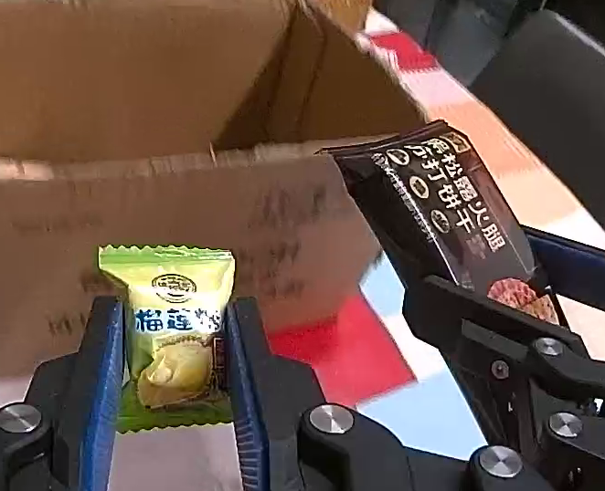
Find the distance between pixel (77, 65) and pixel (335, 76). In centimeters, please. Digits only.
15.2
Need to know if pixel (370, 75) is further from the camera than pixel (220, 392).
yep
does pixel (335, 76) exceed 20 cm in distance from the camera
yep
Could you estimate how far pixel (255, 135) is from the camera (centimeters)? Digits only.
40.0
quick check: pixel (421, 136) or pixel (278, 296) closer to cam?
pixel (421, 136)
